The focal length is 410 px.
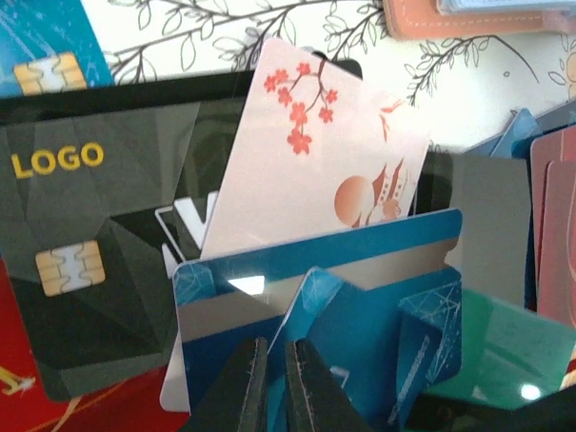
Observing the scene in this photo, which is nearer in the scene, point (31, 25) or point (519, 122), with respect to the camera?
point (31, 25)

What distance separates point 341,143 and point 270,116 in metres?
0.02

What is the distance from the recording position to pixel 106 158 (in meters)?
0.08

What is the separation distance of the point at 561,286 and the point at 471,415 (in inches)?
2.53

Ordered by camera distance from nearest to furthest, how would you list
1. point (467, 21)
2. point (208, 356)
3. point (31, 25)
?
point (31, 25) < point (208, 356) < point (467, 21)

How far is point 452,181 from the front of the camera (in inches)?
4.89

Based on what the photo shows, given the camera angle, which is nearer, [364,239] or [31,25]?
[31,25]

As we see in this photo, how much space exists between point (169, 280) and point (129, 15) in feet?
0.18

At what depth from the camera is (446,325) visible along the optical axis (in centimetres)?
12.7

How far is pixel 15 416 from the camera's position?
76mm

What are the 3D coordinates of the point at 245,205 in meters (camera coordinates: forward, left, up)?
(0.092, 0.010, 0.002)

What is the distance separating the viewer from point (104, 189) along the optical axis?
0.258 feet

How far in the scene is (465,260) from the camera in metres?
0.13

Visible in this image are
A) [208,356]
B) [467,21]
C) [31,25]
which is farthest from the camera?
[467,21]

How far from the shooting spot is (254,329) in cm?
9.6

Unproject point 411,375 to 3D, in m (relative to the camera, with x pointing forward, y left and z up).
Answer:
(0.122, -0.036, -0.046)

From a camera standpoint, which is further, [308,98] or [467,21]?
[467,21]

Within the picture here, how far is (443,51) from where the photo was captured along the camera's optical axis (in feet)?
0.40

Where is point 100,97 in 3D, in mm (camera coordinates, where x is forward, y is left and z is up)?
(77, 36, 23)

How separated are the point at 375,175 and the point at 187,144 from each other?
5.0 centimetres

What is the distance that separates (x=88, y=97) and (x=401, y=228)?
0.08 m

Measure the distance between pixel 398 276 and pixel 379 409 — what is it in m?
0.04

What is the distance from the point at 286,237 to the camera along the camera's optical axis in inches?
3.85
